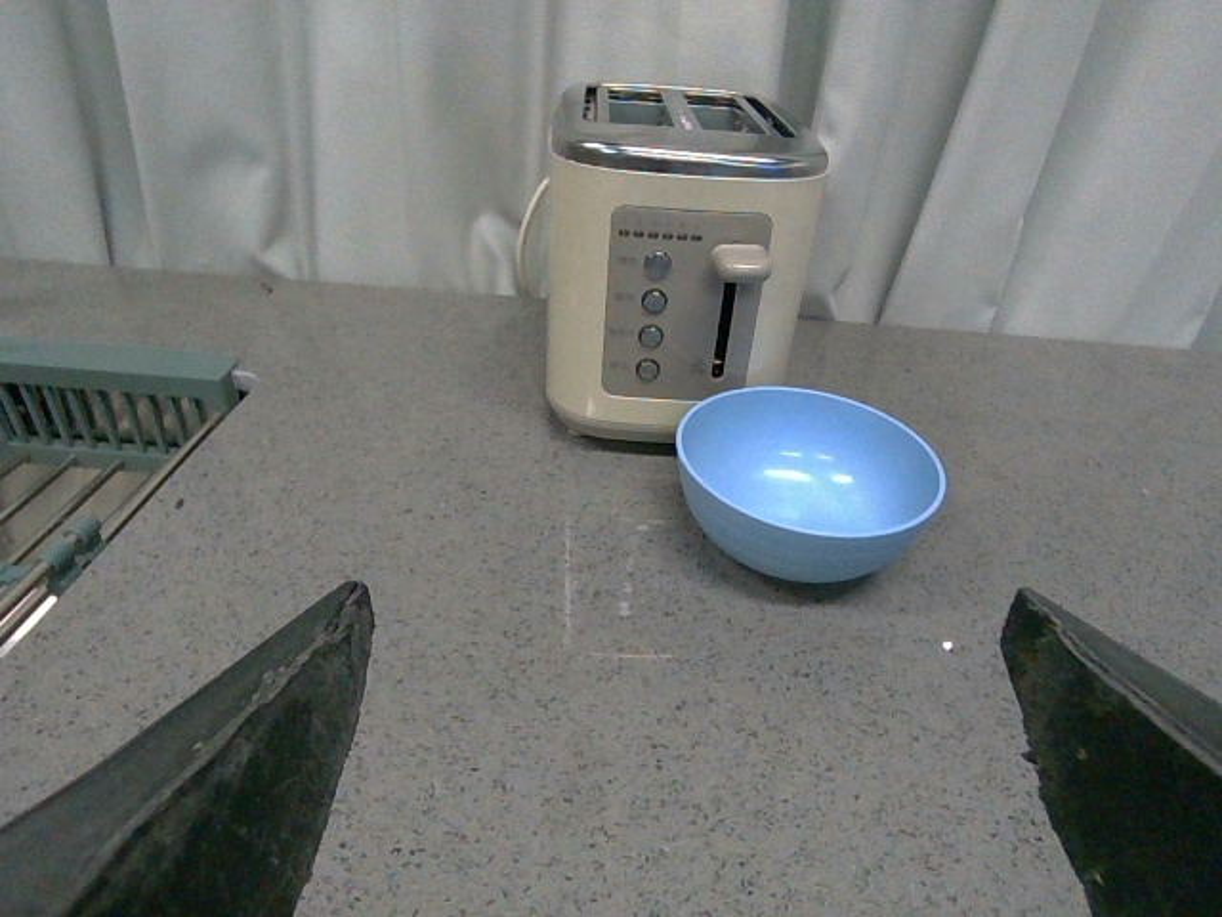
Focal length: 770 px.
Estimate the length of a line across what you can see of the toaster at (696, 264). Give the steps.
Actual size ≈ 14.5 cm
Endpoints: (549, 258), (807, 269)
Apparent size = √((807 - 549)² + (269 - 258)²) = 258 px
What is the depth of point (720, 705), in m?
0.324
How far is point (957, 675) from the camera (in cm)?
34.9
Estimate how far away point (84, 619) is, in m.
0.346
